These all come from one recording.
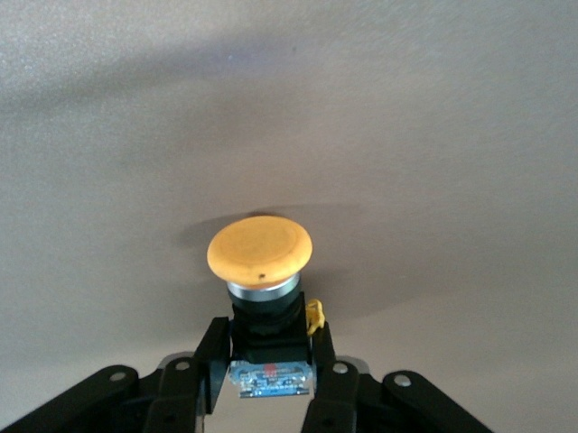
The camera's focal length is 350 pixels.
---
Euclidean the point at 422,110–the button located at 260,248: 7.6cm
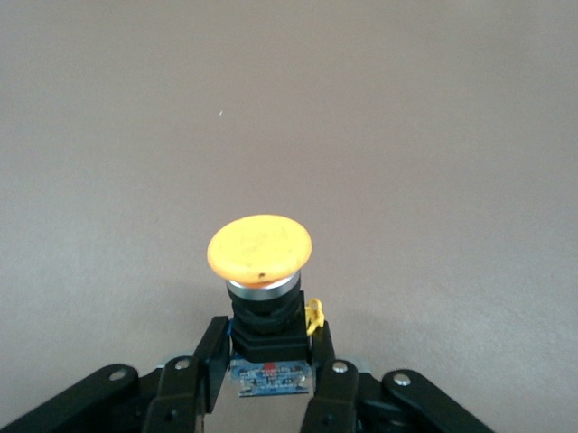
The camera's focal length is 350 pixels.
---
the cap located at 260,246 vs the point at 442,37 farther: The point at 442,37
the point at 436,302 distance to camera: 22.3cm
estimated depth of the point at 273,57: 31.6cm
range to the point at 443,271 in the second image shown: 23.1cm
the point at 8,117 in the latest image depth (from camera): 30.1cm
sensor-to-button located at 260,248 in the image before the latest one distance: 12.3cm
